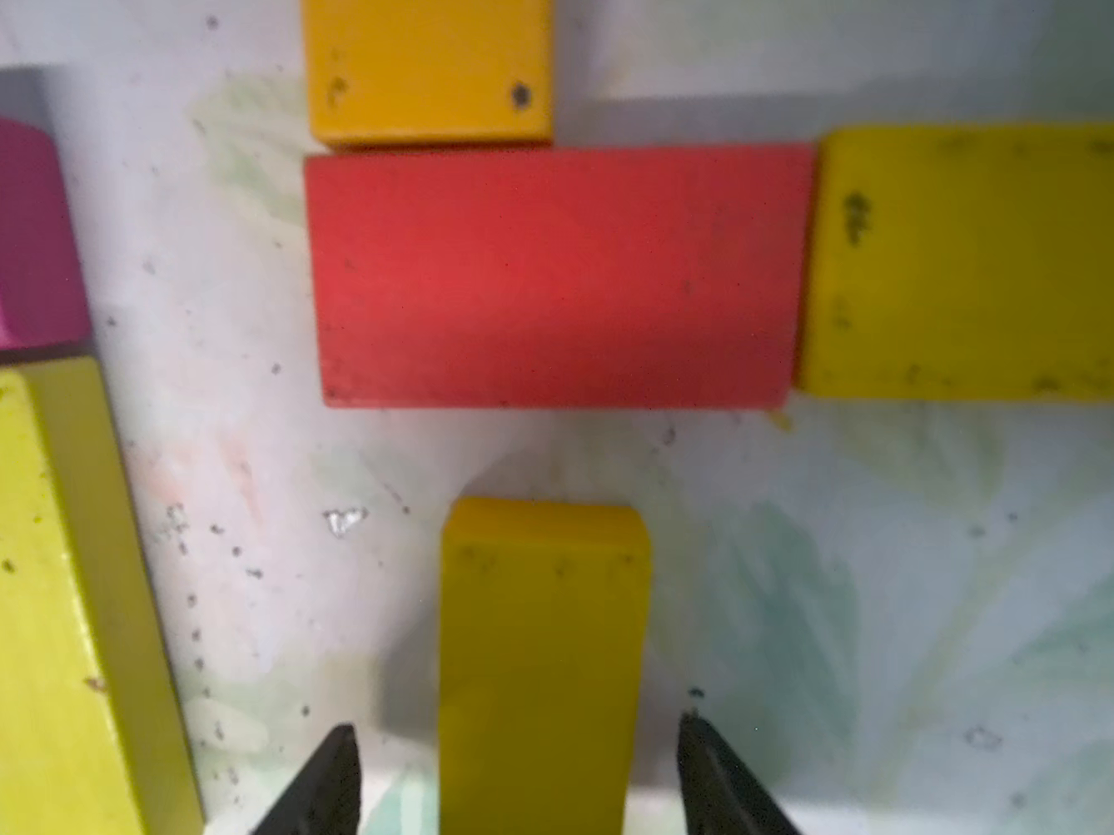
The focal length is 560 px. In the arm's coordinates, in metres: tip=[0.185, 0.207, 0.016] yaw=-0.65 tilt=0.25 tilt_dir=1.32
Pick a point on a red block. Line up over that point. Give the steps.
Red block: pixel (554, 279)
Spot straight below the gripper: (527, 739)
Offset right in the picture: about 0.002 m
Offset up in the picture: about 0.070 m
Picture right, in the arm's axes = (cos(yaw), sin(yaw)) = (cos(-0.65), sin(-0.65)) = (0.796, -0.605)
Picture up, in the arm's axes = (-sin(yaw), cos(yaw)) = (0.605, 0.796)
Move = offset right * picture right + offset up * picture up = 0.002 * (0.796, -0.605) + 0.070 * (0.605, 0.796) = (0.044, 0.055) m
New position = tip + move = (0.185, 0.207) + (0.044, 0.055) = (0.229, 0.262) m
Length of the move = sqrt(0.044^2 + 0.055^2) = 0.070 m
Lined up before moving (within 0.02 m)? 0.070 >= 0.02, so no
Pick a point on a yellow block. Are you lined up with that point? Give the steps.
Yellow block: pixel (1049, 262)
Spot straight below the gripper: (527, 739)
Offset right in the picture: about 0.058 m
Offset up in the picture: about 0.073 m
Picture right, in the arm's axes = (cos(yaw), sin(yaw)) = (cos(-0.65), sin(-0.65)) = (0.796, -0.605)
Picture up, in the arm's axes = (-sin(yaw), cos(yaw)) = (0.605, 0.796)
Move = offset right * picture right + offset up * picture up = 0.058 * (0.796, -0.605) + 0.073 * (0.605, 0.796) = (0.090, 0.023) m
New position = tip + move = (0.185, 0.207) + (0.090, 0.023) = (0.275, 0.230) m
Length of the move = sqrt(0.090^2 + 0.023^2) = 0.093 m
Lined up (within 0.02 m)? 0.093 >= 0.02, so no
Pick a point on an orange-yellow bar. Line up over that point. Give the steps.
Orange-yellow bar: pixel (429, 29)
Spot straight below the gripper: (527, 739)
Offset right in the picture: about -0.013 m
Offset up in the picture: about 0.096 m
Picture right, in the arm's axes = (cos(yaw), sin(yaw)) = (cos(-0.65), sin(-0.65)) = (0.796, -0.605)
Picture up, in the arm's axes = (-sin(yaw), cos(yaw)) = (0.605, 0.796)
Move = offset right * picture right + offset up * picture up = -0.013 * (0.796, -0.605) + 0.096 * (0.605, 0.796) = (0.048, 0.084) m
New position = tip + move = (0.185, 0.207) + (0.048, 0.084) = (0.233, 0.291) m
Length of the move = sqrt(0.048^2 + 0.084^2) = 0.097 m
Lined up before moving (within 0.02 m)? 0.097 >= 0.02, so no
